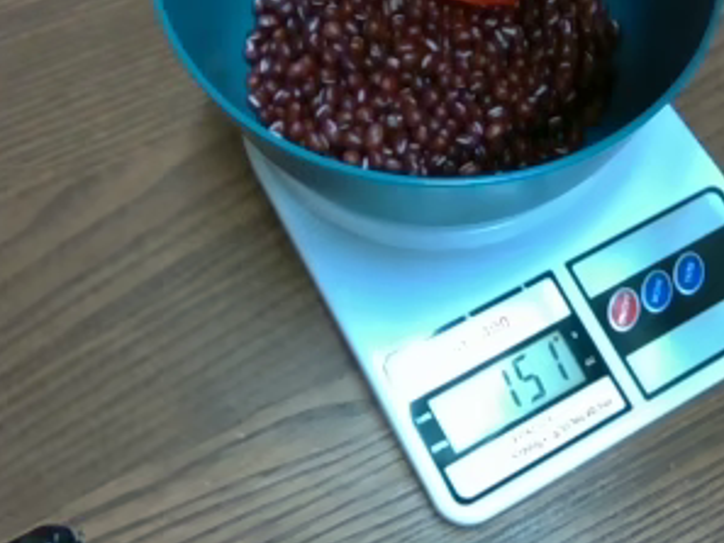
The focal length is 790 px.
is the point at 425,122 behind the point at 176,149 depth-wise
Options: Yes | No
Answer: No
What's the distance from my viewpoint to the point at 230,444?
Options: 28.0 centimeters | 17.4 centimeters
Answer: 28.0 centimeters
Any idea how far the point at 471,490 is from the point at 561,142?
Options: 8.4 centimeters | 12.0 centimeters
Answer: 12.0 centimeters
How far away does the point at 471,490 sit from the point where this was shot?
Options: 108.4 centimeters | 12.1 centimeters | 52.2 centimeters | 25.2 centimeters
Answer: 25.2 centimeters
